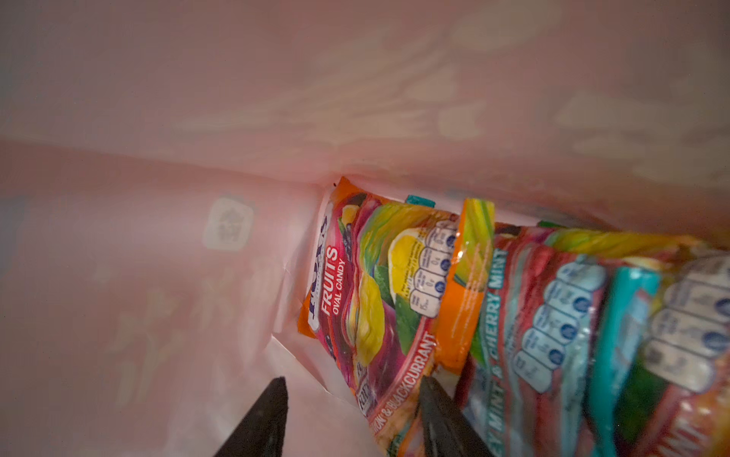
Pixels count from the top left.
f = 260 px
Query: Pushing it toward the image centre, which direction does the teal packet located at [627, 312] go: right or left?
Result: Left
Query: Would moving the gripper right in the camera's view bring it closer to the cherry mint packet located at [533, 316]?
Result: Yes
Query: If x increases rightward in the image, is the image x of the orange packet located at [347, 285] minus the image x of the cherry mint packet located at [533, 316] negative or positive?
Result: Negative
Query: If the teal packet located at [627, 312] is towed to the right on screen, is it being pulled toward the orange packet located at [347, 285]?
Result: No
